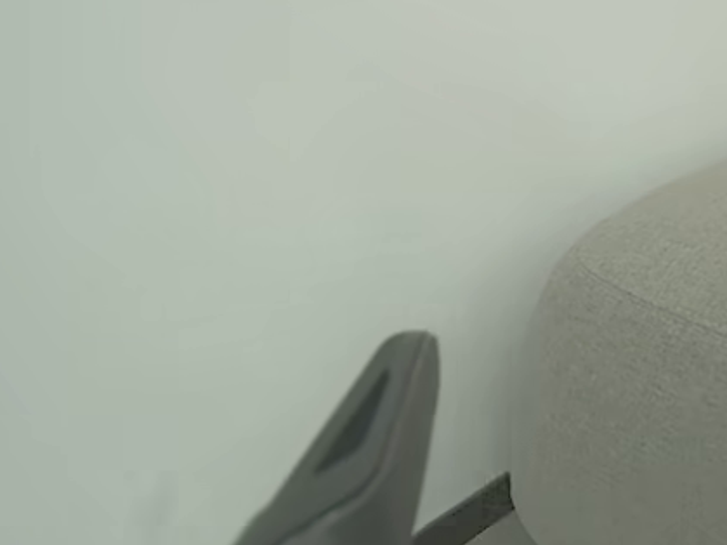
- shallower of the surface at (684, 490) and the surface at (344, 321): The surface at (684, 490)
- deeper of the surface at (507, 493) and the surface at (347, 165): The surface at (507, 493)
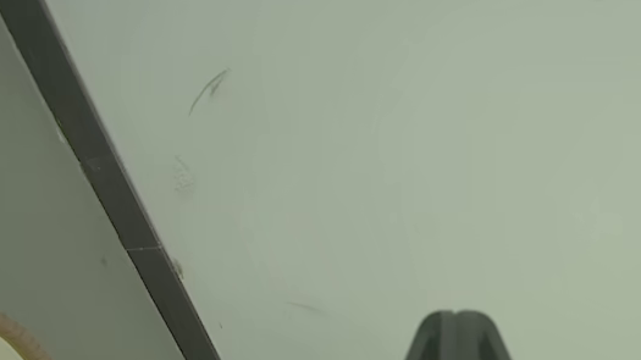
- shallower of the surface at (288, 348) and the surface at (404, 252): The surface at (404, 252)
- deeper of the surface at (303, 211) and the surface at (347, 37): The surface at (303, 211)
